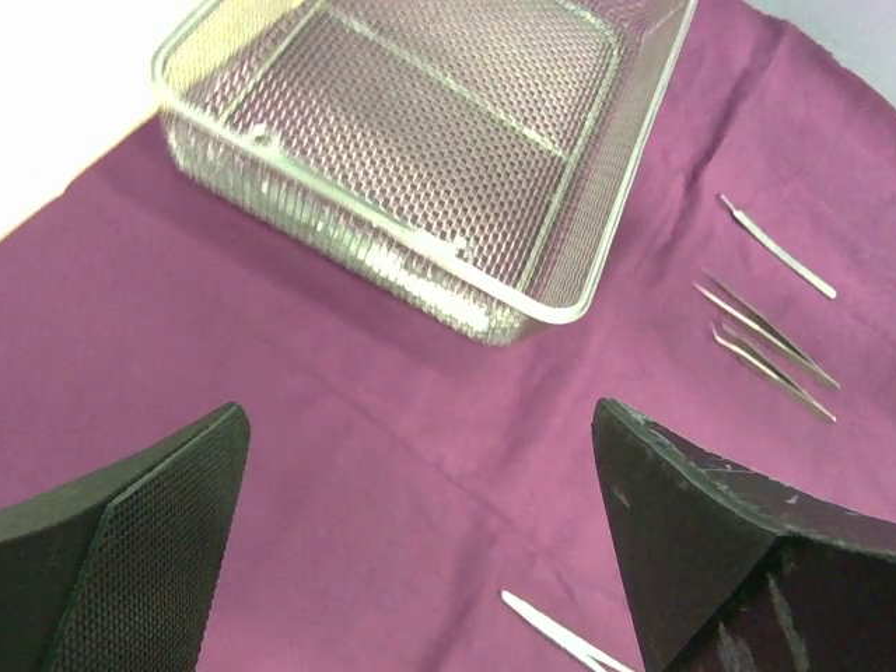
[request] Determine if the end effector, advanced 3 cm along its pointing direction, would still be short of the tweezers located at x=520, y=608.
[reply] No
[request] Lateral shift needed to align the end effector with the tweezers located at x=520, y=608? I need it in cm. Answer in a sentence.
[reply] Lining my fingers up with the tweezers located at x=520, y=608 takes a sideways move of 5 cm to the right.
